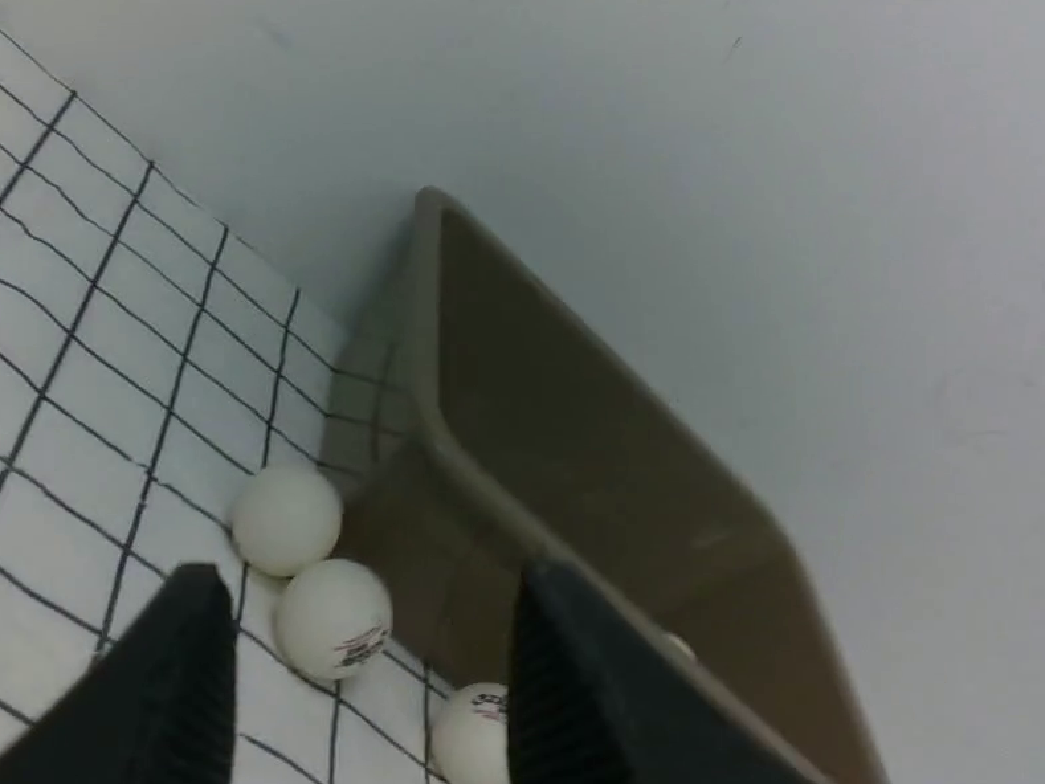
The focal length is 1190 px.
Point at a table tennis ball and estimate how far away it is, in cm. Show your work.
Location: (335, 603)
Edges: (288, 662), (375, 575)
Size in the image = √((375 - 288)² + (662 - 575)²) = 123 px
Real size ≈ 4.2 cm
Distance = focal length × real size / size in the image = 1190 × 4.2 / 123 = 40.6 cm
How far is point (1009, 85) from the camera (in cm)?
51.9
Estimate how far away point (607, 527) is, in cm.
62.9
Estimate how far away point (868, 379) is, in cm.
59.9
